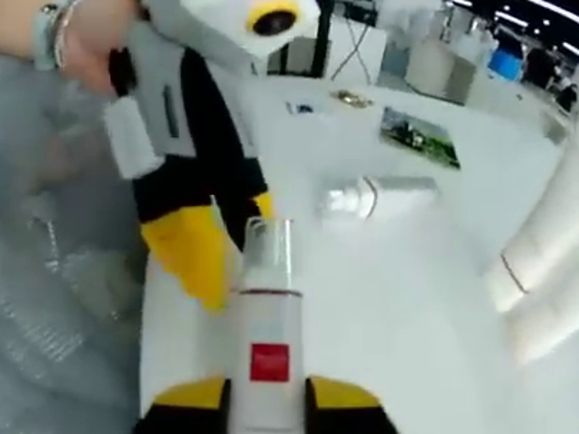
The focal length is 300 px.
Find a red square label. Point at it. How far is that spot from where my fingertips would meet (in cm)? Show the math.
Where the fingertips would meet: at (288, 368), depth ≈ 12.8 cm
Red square label: at (267, 364), depth ≈ 10.8 cm
Forward = object depth - fingertip depth = 10.8 - 12.8 = -2.0 cm
Right of the fingertips ≈ -1.0 cm
Down from the fingertips ≈ -1.0 cm
Straight-line distance = √(forward² + right² + down²) = √((-2.0)² + (-1.0)² + (-1.0)²) = 2.4 cm
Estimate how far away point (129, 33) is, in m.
0.093
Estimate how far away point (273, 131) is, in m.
0.338
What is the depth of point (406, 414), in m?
0.141
